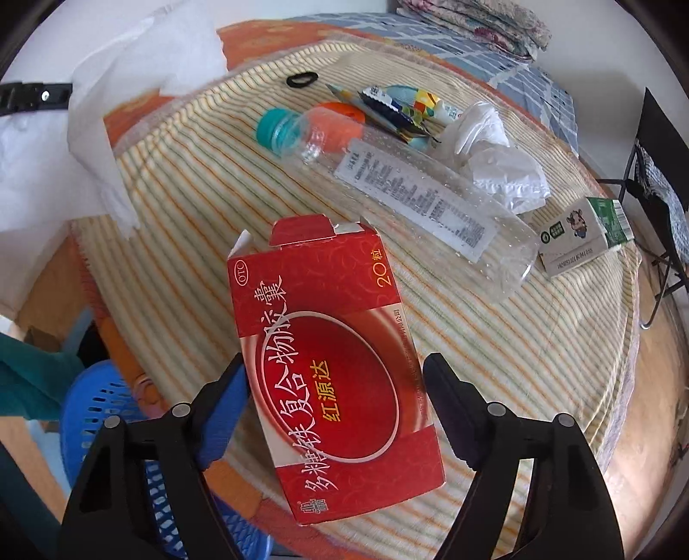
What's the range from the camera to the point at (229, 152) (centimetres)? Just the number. 18.2
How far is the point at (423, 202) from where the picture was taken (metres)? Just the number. 0.173
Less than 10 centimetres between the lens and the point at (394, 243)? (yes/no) no
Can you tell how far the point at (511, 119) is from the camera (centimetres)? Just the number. 25.5
